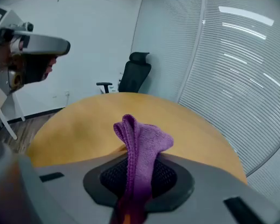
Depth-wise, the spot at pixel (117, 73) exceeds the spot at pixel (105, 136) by 133 cm.
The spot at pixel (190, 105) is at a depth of 76 cm.
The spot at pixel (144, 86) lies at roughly 127 cm from the camera.
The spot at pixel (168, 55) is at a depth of 82 cm.
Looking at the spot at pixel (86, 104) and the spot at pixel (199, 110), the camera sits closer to the spot at pixel (86, 104).
